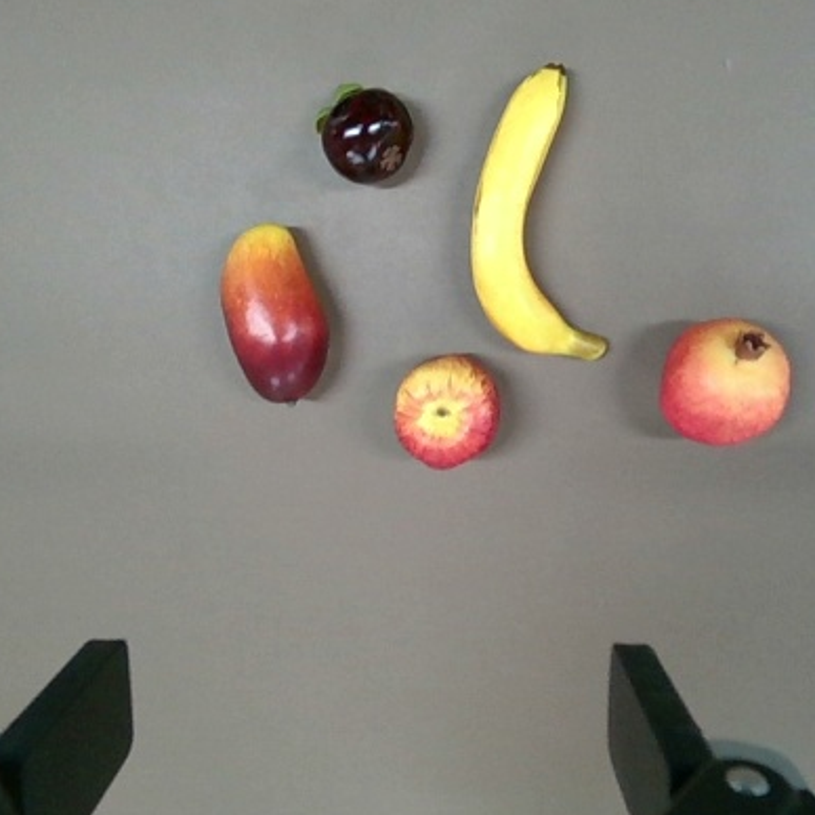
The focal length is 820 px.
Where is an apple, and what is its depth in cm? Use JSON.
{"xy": [729, 370], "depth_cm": 47.6}
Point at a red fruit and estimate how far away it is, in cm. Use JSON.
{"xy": [272, 305], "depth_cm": 53.8}
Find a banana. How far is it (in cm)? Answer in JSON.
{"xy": [513, 301], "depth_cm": 52.7}
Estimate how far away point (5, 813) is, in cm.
9.4
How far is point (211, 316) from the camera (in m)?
0.601
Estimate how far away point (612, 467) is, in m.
0.569
